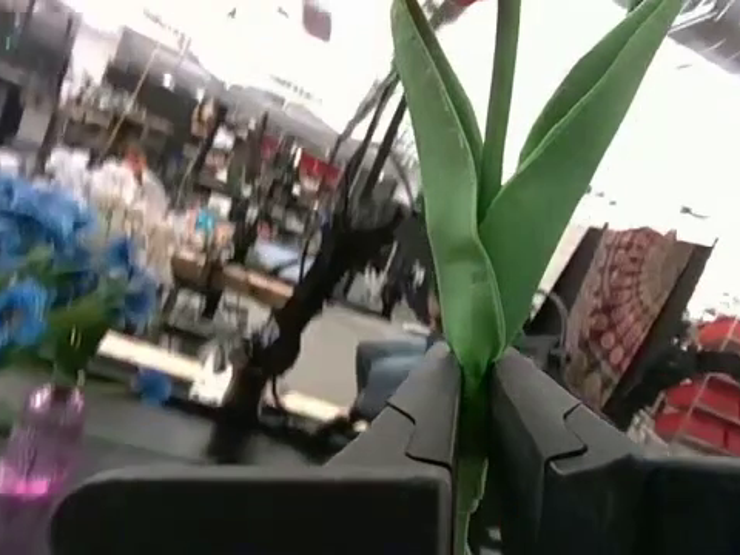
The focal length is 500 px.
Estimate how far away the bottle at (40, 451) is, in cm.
49.6
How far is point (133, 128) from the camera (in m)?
4.697
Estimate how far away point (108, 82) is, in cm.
463.1
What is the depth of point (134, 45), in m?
4.618
